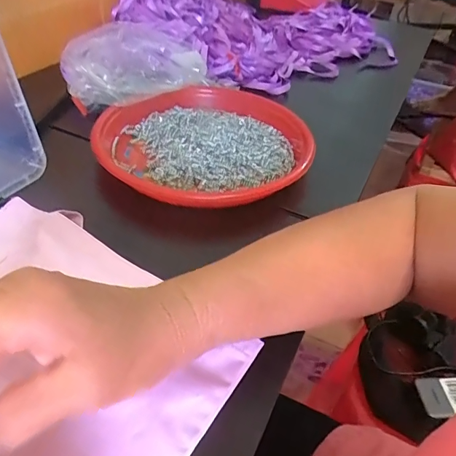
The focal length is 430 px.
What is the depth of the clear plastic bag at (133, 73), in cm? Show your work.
Opposite edges: (67, 88), (200, 54)
Real size ≈ 17.6 cm
Size in pixels = √((200 − 67)² + (88 − 54)²) = 137 px
Depth = focal length × real size ÷ size in pixels = 430 × 17.6 ÷ 137 = 55.2 cm
